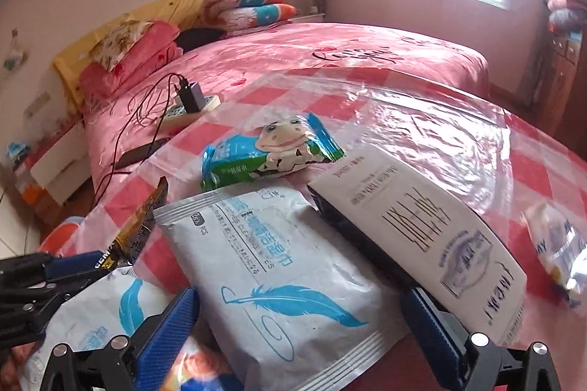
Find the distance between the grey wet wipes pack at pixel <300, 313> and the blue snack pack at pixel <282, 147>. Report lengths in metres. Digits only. 0.117
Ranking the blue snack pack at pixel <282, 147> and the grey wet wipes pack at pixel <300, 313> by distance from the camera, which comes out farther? blue snack pack
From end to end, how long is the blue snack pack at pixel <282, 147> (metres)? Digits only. 0.103
